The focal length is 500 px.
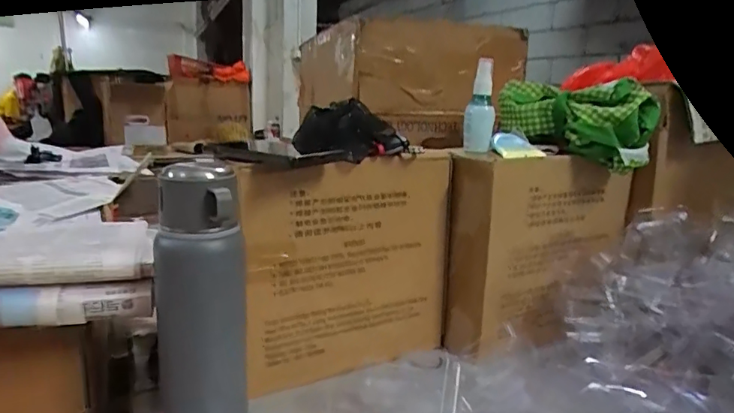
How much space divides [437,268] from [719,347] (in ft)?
1.07

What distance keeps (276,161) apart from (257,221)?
6.8 cm

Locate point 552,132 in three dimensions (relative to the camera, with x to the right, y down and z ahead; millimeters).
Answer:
(265, -105, 720)

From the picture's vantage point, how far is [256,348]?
1.903 ft

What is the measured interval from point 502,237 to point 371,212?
17.7 centimetres

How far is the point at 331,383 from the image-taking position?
2.018 ft

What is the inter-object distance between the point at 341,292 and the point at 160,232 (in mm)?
238

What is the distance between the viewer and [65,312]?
468 mm

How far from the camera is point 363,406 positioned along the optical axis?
550 millimetres

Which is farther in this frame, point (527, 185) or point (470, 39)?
point (470, 39)

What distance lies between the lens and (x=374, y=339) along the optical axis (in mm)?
652

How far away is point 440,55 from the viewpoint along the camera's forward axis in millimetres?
839

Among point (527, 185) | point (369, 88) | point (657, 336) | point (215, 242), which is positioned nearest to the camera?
point (215, 242)

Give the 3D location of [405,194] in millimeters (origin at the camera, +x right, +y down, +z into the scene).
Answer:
(49, -15, 637)

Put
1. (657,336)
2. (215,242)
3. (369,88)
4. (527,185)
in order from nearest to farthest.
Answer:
1. (215,242)
2. (657,336)
3. (527,185)
4. (369,88)

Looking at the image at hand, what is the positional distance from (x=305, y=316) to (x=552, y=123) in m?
0.43

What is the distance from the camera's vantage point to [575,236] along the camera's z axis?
71.1 centimetres

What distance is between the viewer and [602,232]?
2.478 ft

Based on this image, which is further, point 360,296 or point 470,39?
point 470,39

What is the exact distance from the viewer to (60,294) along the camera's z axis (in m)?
0.47

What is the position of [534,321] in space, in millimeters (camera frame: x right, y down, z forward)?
(234, 160, 705)

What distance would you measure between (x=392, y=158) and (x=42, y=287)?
1.259 ft
